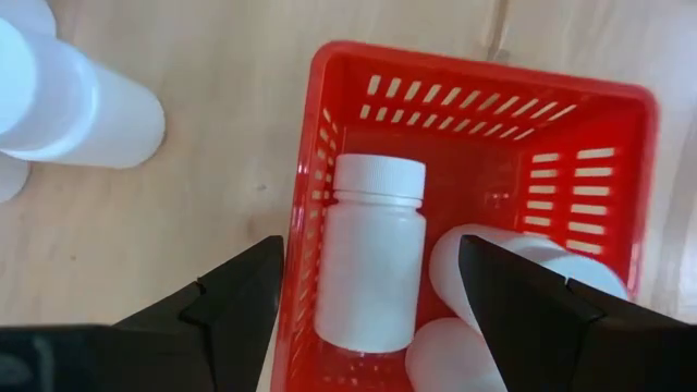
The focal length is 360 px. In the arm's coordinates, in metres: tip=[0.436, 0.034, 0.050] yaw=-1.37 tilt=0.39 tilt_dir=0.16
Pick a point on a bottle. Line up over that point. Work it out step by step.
Bottle: at (374, 224)
Going straight down, the gripper lands at: (375, 246)
Error right in the image ≈ 0.000 m
Error up in the image ≈ 0.008 m
Image right, in the arm's axes = (cos(yaw), sin(yaw)) = (cos(-1.37), sin(-1.37)) = (0.199, -0.980)
Image up, in the arm's axes = (-sin(yaw), cos(yaw)) = (0.980, 0.199)
Move = error right × image right + error up × image up = 0.000 × (0.199, -0.980) + 0.008 × (0.980, 0.199) = (0.008, 0.002) m
New position = tip + move = (0.436, 0.034) + (0.008, 0.002) = (0.444, 0.036) m
Length of the move = √(0.008² + 0.002²) = 0.008 m
Already lined up (within 0.02 m)? 0.008 < 0.02, so yes
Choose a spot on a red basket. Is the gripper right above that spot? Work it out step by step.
Red basket: at (530, 141)
Going straight down, the gripper lands at: (375, 246)
Error right in the image ≈ 0.073 m
Error up in the image ≈ 0.044 m
Image right, in the arm's axes = (cos(yaw), sin(yaw)) = (cos(-1.37), sin(-1.37)) = (0.199, -0.980)
Image up, in the arm's axes = (-sin(yaw), cos(yaw)) = (0.980, 0.199)
Move = error right × image right + error up × image up = 0.073 × (0.199, -0.980) + 0.044 × (0.980, 0.199) = (0.058, -0.063) m
New position = tip + move = (0.436, 0.034) + (0.058, -0.063) = (0.494, -0.029) m
Length of the move = √(0.058² + (-0.063)²) = 0.086 m
Lined up (within 0.02 m)? 0.086 ≥ 0.02, so no
